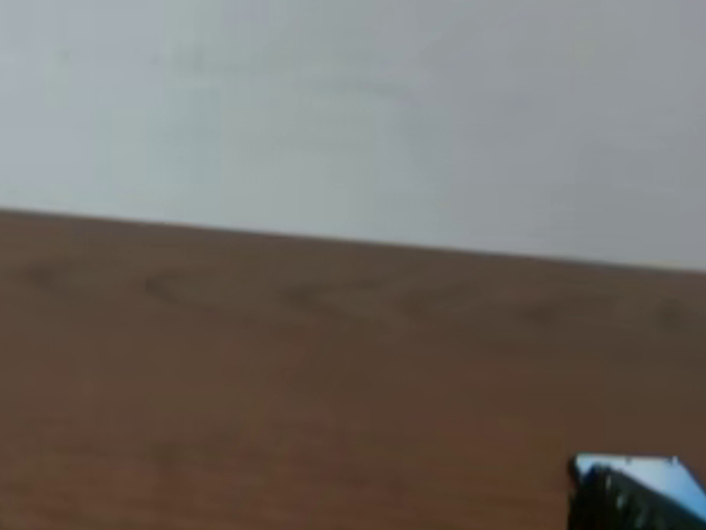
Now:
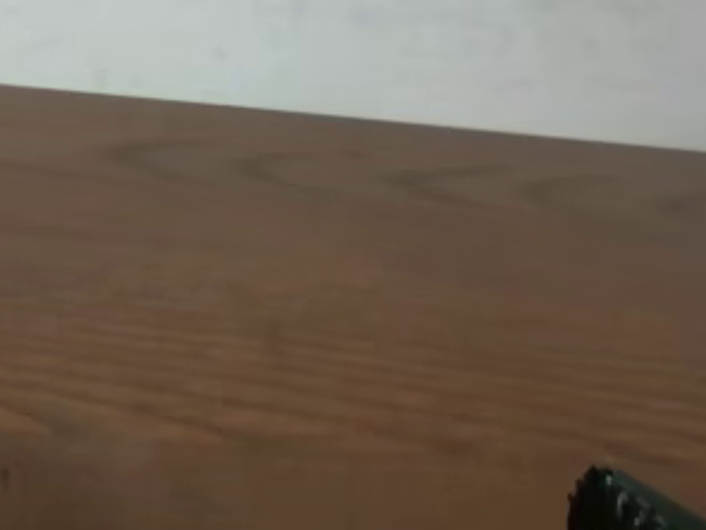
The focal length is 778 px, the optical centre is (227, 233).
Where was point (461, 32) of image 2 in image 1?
[346, 156]
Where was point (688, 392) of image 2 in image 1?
[530, 499]
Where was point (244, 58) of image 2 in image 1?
[150, 178]
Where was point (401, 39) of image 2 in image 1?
[293, 162]
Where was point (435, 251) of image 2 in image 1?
[318, 367]
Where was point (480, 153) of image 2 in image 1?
[365, 266]
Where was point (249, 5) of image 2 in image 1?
[153, 132]
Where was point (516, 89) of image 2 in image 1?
[397, 205]
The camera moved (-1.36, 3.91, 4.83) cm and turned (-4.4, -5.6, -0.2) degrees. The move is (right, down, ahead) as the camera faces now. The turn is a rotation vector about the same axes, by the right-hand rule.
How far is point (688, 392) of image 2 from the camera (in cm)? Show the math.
In image 1: (530, 499)
Lens distortion: small
Without the rotation = (530, 499) rotated by (4.4, 5.6, 0.2) degrees = (612, 445)
Parallax in x = 612 - 688 = -76 px
Pixels from centre = 612 - 227 = 385 px
Depth = (focal length · move right - pixels from centre · move ahead) / parallax = (778 · (-1.36) - 385 · 4.83) / (-76) = (-1058.08 - 1859.55) / (-76) = -2917.63 / (-76) = 38.4 cm
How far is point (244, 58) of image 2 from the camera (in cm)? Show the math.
In image 1: (150, 178)
Lens distortion: small
Without the rotation = (150, 178) rotated by (4.4, 5.6, 0.2) degrees = (226, 118)
Parallax in y = 118 - 58 = 60 px
Pixels from centre = 118 - 233 = -115 px
Depth = (focal length · move down - pixels from centre · move ahead) / parallax = (778 · 3.91 - (-115) · 4.83) / 60 = (3041.98 - (-555.45)) / 60 = 3597.43 / 60 = 60.0 cm
